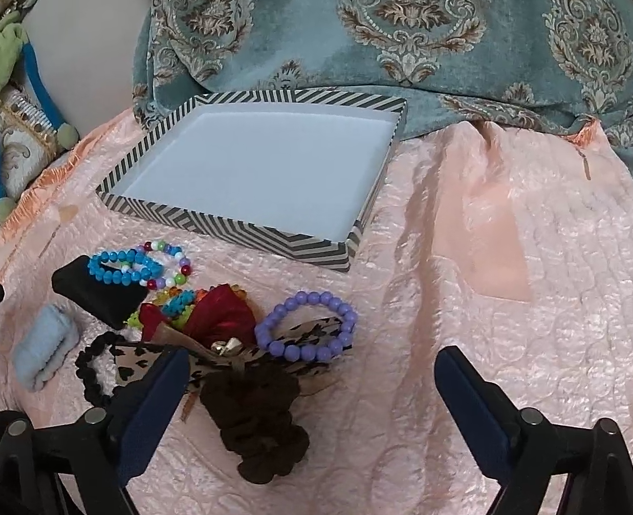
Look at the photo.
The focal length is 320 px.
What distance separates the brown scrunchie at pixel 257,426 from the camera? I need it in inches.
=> It's about 5.6 inches away.
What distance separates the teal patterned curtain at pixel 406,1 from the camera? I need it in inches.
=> It's about 12.0 inches away.
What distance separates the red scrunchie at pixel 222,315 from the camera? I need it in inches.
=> It's about 7.7 inches away.
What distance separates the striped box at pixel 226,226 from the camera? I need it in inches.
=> It's about 9.8 inches away.
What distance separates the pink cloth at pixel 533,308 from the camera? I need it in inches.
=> It's about 7.6 inches away.
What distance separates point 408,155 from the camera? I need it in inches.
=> It's about 12.4 inches away.
